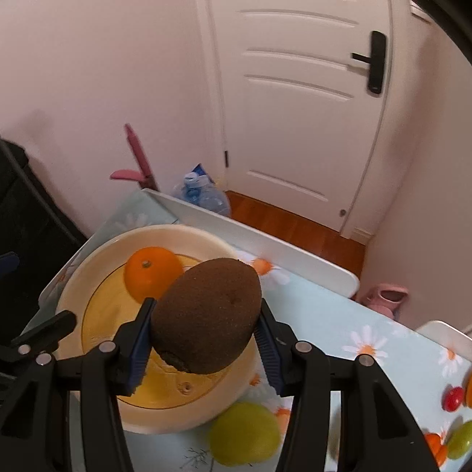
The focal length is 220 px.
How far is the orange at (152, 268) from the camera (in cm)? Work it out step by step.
Physical size ≈ 5.4 cm
Endpoints: (128, 293), (170, 251)
Apparent size = √((170 − 128)² + (293 − 251)²) = 59 px
Depth = focal length × physical size / apparent size = 220 × 5.4 / 59 = 20.1 cm
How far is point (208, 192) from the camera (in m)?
0.84
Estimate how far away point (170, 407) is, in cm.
14.8
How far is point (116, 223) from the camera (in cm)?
24.1
